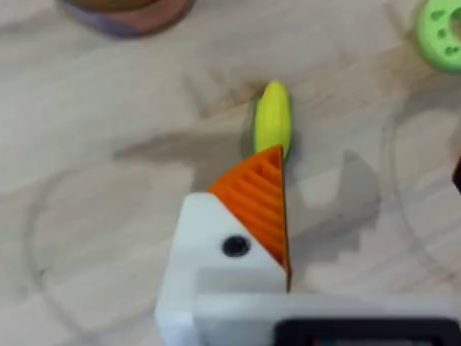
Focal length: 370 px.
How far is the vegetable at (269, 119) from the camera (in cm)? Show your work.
True size ≈ 3.6 cm
Edges: (253, 119), (291, 119)
Apparent size = 291 - 253 = 38 px
Depth = focal length · true size / apparent size = 370 · 3.6 / 38 = 35.1 cm
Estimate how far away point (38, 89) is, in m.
0.330
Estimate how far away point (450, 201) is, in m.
0.397
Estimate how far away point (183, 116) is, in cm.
35.3
